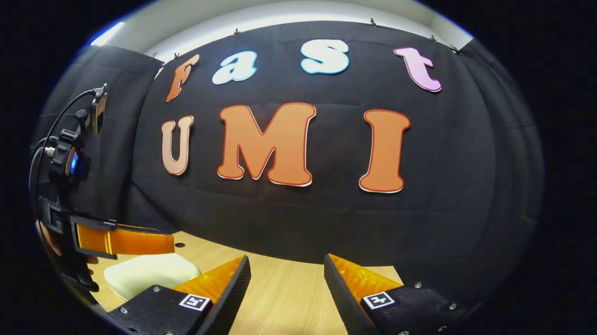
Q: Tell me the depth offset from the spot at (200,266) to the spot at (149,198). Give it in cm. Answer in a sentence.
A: Compared with the spot at (200,266), the spot at (149,198) is farther from the lens by 23.6 cm.
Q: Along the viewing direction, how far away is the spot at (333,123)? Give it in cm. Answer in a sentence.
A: Measured from the camera, the spot at (333,123) is 51.2 cm away.
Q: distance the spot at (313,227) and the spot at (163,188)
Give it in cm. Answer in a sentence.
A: The actual distance between the spot at (313,227) and the spot at (163,188) is close to 78.8 cm.
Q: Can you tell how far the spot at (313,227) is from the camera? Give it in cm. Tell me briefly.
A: The camera depth at the spot at (313,227) is 56.1 cm.
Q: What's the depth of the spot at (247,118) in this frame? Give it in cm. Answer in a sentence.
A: Relative to the camera, the spot at (247,118) sits at a depth of 58.2 cm.
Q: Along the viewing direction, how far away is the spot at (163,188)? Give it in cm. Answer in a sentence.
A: Looking through the camera, the spot at (163,188) is about 70.6 cm away.
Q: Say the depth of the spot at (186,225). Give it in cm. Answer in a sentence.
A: Judging by eye, the spot at (186,225) is 69.9 cm from the camera.
